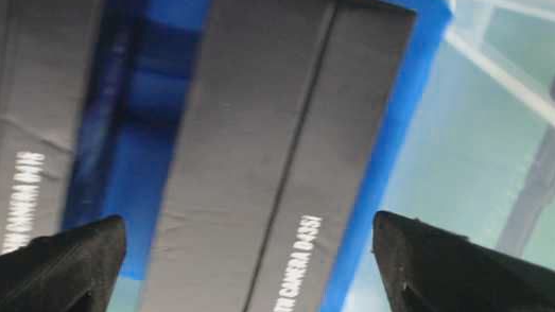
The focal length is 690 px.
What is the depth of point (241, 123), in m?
0.183
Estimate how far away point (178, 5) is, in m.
0.253
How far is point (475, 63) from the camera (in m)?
0.221
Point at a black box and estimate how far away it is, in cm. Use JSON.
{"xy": [300, 56], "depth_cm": 17.6}
